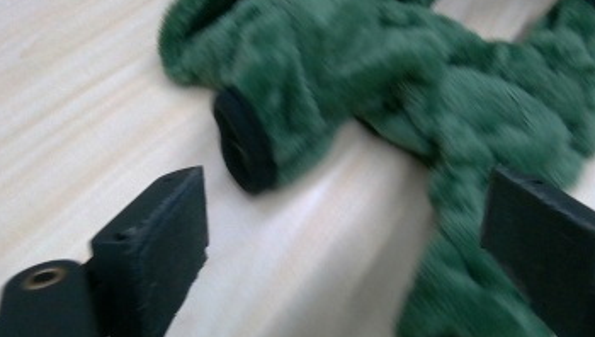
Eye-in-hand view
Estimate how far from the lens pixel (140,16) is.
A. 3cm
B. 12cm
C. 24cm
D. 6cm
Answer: C
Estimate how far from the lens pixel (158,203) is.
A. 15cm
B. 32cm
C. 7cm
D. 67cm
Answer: C
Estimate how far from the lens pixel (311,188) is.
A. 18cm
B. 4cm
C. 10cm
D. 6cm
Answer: A
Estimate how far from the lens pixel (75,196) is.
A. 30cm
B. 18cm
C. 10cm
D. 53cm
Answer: B
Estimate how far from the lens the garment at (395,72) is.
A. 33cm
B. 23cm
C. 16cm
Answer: C
